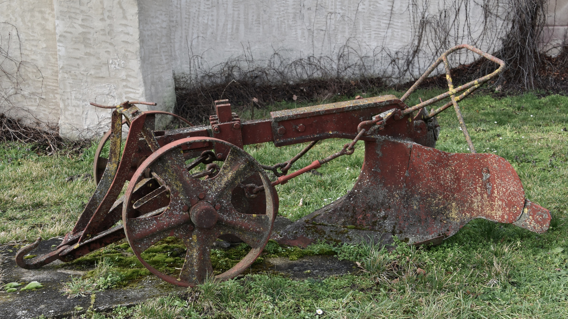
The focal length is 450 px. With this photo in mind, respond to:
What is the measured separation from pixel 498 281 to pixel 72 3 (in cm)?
521

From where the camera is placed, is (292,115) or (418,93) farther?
(418,93)

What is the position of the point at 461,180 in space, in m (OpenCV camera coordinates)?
(1.21, 0.14, 3.09)

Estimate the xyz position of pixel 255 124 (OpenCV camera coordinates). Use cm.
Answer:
(-19, -23, 300)

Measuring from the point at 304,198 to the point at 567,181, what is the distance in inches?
97.3

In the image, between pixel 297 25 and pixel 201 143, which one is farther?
pixel 297 25

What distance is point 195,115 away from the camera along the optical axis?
261 inches

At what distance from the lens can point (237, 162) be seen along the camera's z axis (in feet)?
8.82

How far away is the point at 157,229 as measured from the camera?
259 cm

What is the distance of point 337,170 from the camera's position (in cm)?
500

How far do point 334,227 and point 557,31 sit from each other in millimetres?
6897

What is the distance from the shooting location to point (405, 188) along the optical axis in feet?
10.6

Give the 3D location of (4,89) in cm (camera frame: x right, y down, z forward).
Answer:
(-368, -92, 596)

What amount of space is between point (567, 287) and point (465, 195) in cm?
79

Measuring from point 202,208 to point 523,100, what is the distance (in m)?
6.49

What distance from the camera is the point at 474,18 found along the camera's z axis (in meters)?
7.79

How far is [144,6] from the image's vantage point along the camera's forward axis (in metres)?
5.58

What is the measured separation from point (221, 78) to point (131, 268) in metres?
4.62

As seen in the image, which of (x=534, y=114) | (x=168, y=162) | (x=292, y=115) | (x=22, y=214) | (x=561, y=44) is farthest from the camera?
(x=561, y=44)

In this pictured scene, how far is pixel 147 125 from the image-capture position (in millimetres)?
2891

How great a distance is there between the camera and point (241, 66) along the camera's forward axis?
7.34 m

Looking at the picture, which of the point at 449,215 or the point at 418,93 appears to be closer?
the point at 449,215

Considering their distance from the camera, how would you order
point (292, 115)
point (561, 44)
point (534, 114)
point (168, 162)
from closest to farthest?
point (168, 162)
point (292, 115)
point (534, 114)
point (561, 44)
